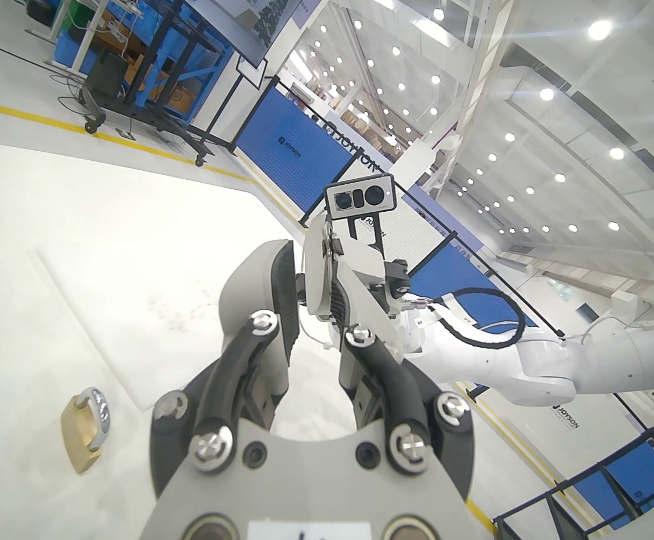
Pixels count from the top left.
does point (322, 84) sit further than 300 cm away from the lens
Return JSON. Answer: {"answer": true}
Which of these two is further from the camera: point (206, 85), point (521, 195)? Return JSON. Answer: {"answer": "point (521, 195)"}
Please tell me the depth of point (369, 75) as seen from the camera. I need it in centimeters. A rough figure will do. Return JSON. Answer: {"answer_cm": 608}
